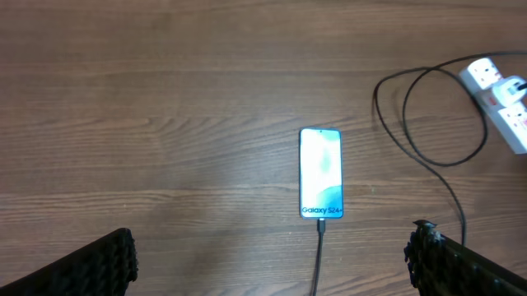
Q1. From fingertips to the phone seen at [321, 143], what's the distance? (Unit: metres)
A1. 0.399

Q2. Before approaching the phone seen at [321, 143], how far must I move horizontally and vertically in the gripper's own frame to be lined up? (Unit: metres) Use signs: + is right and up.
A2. [0.102, -0.130]

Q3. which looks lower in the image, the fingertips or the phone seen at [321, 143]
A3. the fingertips

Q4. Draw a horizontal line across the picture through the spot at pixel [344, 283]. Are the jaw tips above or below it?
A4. above

